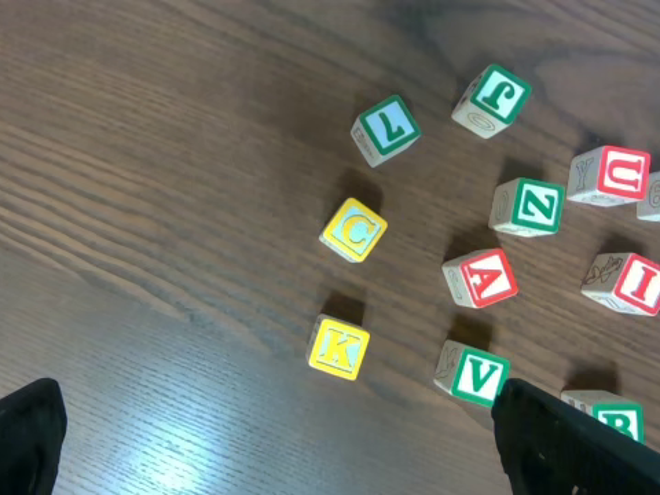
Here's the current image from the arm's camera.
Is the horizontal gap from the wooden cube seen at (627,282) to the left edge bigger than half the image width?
yes
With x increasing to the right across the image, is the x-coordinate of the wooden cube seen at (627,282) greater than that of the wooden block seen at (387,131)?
yes
